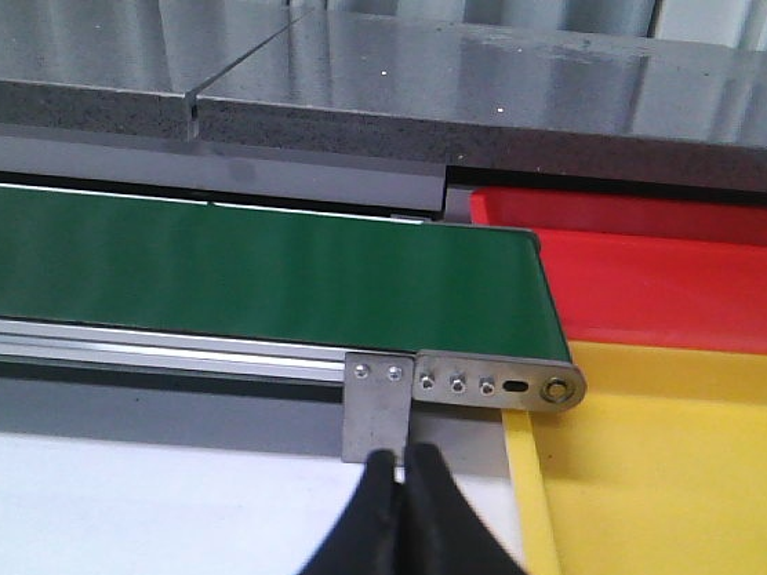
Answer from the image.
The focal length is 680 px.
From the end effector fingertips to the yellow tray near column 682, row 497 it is 27.3 centimetres.
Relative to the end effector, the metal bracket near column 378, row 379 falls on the left.
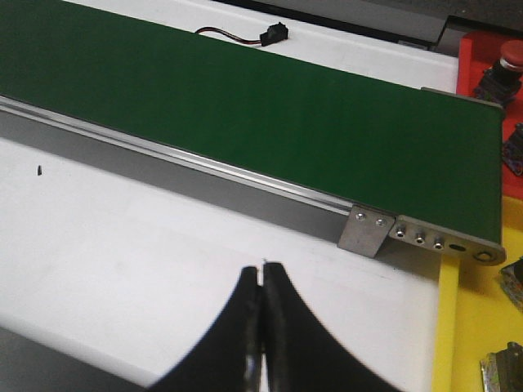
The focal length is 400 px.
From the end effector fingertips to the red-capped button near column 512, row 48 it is 43.2 centimetres.
